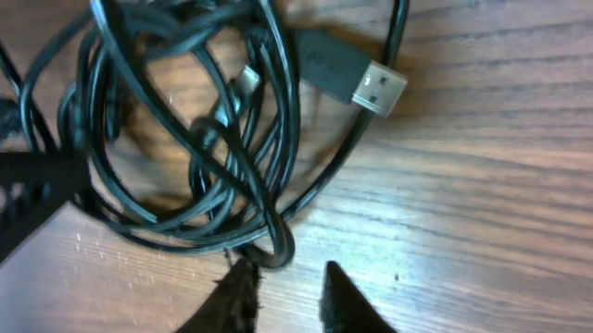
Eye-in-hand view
> Tell me if the tool tip is pointed at the small connector located at (338, 68) with no more than 3 cm of miss. Format: JSON
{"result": false}
> In the direction the gripper is pointing, how far off is the small connector located at (338, 68) (cm)? Format: JSON
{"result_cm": 2.6}
